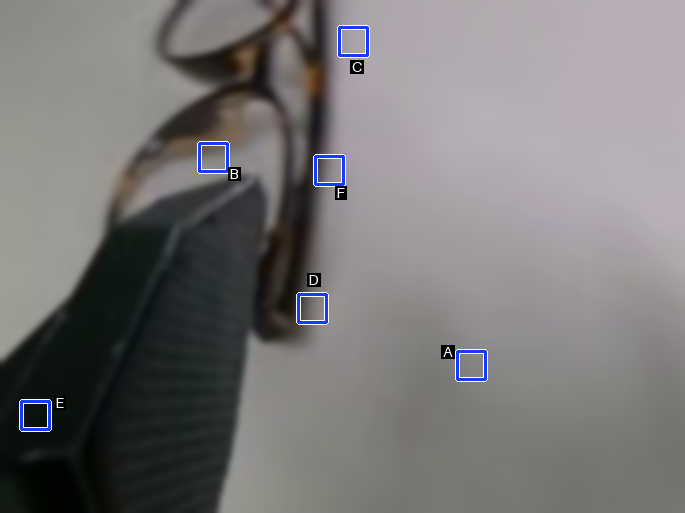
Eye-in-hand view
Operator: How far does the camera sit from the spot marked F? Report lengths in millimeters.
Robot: 201
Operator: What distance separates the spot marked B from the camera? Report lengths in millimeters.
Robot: 202
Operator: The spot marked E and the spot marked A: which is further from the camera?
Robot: spot marked A
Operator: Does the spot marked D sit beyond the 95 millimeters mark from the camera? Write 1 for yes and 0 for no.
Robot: 1
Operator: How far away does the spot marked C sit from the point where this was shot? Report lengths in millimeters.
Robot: 229
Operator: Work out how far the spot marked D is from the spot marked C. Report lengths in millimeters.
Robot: 86
